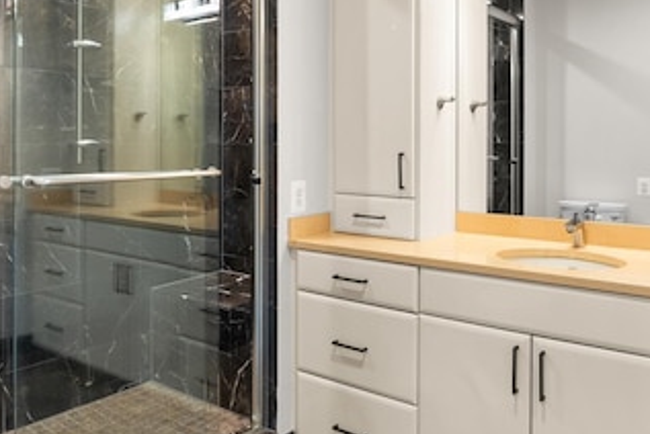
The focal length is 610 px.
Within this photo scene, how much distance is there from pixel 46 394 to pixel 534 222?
1837mm

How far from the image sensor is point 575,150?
2.39 meters

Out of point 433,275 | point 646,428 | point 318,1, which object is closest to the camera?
point 646,428

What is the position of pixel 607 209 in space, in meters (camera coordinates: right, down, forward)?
(1.10, -0.03, 2.30)

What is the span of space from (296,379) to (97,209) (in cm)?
105

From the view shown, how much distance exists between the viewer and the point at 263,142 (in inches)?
95.0

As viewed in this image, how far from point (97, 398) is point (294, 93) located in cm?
129

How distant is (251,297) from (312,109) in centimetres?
81

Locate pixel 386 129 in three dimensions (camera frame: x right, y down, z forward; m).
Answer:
(0.25, -0.36, 2.43)

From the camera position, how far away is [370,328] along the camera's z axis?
2.28m

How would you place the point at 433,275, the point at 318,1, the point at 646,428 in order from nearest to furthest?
the point at 646,428
the point at 433,275
the point at 318,1

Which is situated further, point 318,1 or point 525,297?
point 318,1

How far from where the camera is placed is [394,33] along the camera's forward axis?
2.36 meters

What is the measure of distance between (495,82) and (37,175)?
1.77m

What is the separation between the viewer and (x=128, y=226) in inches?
85.5

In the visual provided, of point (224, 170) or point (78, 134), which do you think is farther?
point (224, 170)

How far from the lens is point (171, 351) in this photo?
2330mm

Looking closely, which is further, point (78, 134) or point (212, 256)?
point (212, 256)

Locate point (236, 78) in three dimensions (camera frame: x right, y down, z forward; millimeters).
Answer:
(-340, -549, 2392)

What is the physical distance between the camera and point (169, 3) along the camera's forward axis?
2154mm

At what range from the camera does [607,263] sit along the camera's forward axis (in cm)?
209

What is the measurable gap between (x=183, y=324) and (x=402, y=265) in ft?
2.78

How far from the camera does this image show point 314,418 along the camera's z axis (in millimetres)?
2493
